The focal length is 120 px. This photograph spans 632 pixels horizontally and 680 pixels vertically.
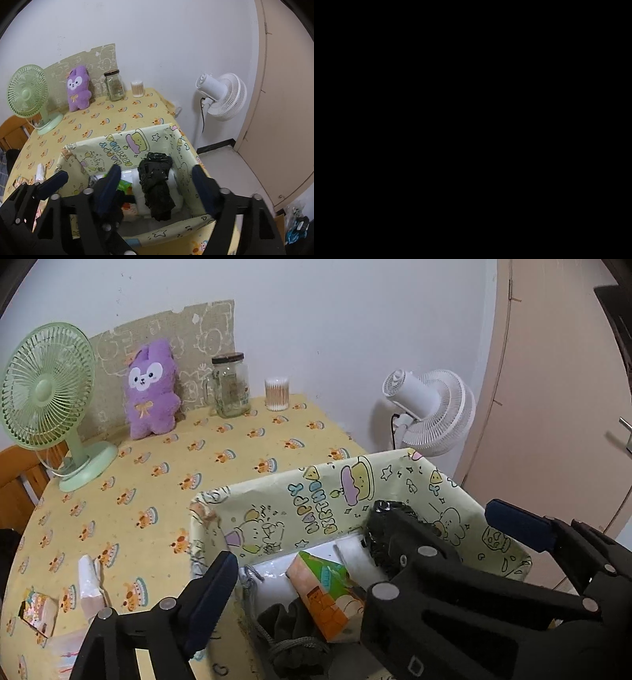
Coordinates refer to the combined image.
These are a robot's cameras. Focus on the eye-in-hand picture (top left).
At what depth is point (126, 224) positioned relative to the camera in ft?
0.46

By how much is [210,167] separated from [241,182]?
35.7 centimetres

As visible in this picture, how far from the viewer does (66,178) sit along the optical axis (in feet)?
0.39

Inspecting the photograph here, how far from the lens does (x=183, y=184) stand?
0.16 meters

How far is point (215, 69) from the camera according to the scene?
0.67m

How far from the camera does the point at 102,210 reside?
0.199 feet

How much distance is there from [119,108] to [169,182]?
1.228 ft

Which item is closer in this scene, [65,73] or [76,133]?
[76,133]

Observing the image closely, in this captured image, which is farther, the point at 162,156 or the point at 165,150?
the point at 165,150

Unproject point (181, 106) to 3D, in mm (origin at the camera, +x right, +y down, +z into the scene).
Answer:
(159, -135, 776)

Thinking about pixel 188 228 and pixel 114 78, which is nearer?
pixel 188 228

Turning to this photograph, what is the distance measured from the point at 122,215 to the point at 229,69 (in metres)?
0.94

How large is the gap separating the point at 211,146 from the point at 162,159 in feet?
3.60

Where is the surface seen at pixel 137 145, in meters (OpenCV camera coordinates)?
(-0.031, 0.029, 0.193)

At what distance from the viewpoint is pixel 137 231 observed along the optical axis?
13.1cm

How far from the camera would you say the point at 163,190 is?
0.14 m

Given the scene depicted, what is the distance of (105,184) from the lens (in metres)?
0.08
